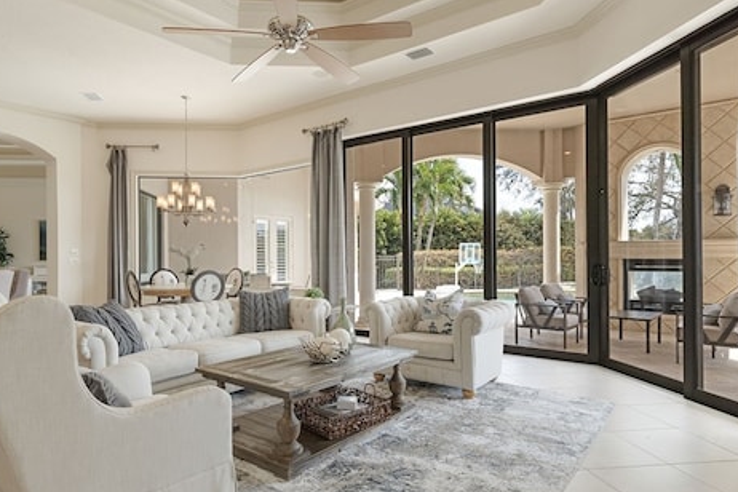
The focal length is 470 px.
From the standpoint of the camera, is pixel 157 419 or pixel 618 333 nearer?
pixel 157 419

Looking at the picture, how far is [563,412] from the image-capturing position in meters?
3.54

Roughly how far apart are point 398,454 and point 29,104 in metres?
6.83

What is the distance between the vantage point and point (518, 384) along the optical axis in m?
4.36

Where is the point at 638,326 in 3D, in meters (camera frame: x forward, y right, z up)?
(5.46, 2.96, -0.90)

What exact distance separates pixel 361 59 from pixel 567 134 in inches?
96.7

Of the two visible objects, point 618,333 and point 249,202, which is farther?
point 249,202

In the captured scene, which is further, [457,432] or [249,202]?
[249,202]

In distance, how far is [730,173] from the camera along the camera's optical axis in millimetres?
4910

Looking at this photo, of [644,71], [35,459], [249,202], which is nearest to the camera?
[35,459]

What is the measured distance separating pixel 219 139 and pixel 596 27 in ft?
18.4

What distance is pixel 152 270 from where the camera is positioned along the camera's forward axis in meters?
8.61

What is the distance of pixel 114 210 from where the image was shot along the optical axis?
7.06 meters

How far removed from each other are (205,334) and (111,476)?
2770 millimetres

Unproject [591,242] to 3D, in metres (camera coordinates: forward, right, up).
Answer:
(5.07, 2.28, 0.03)

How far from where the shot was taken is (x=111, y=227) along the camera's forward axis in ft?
23.2

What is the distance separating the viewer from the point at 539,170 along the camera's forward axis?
562 cm

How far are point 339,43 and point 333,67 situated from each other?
6.48ft

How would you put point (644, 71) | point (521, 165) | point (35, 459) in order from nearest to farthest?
point (35, 459) < point (644, 71) < point (521, 165)

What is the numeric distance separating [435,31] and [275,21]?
88.3 inches

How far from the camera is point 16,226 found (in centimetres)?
998

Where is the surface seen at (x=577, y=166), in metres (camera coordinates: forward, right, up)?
(5.37, 2.24, 0.85)

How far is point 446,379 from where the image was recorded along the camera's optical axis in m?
4.02
